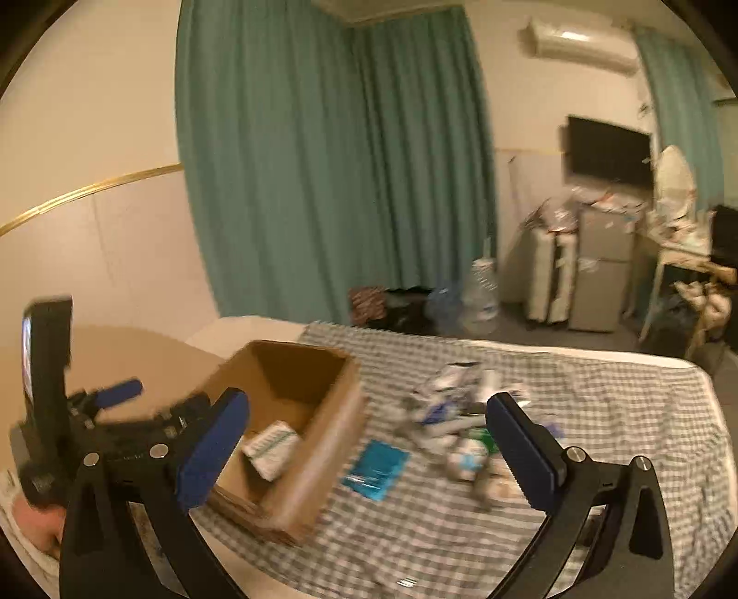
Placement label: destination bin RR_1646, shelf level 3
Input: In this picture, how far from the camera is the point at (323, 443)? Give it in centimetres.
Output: 32 cm
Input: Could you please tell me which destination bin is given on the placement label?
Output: RR_1646
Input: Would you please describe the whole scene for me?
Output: A gripper reaches over a table covered with a checkered cloth, where an open box sits near a pile of assorted items. Behind the table are long curtains, and the far side of the room has a small fridge, a wall-mounted screen and an air conditioner.
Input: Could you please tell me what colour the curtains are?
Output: The curtains are teal green.
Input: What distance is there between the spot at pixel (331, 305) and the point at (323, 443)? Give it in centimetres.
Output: 135 cm
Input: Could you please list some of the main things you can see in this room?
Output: Curtains, open box, checkered cloth, wall-mounted screen, air conditioner, small fridge
